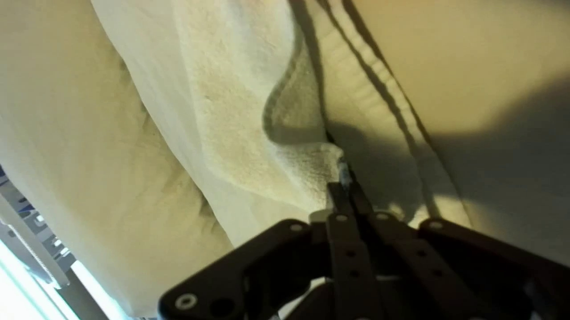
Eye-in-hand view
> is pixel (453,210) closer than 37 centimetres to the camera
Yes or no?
Yes.
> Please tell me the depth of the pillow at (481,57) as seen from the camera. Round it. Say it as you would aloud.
Sixteen centimetres.
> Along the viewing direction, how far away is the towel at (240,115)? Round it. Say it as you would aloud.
Twenty-two centimetres.
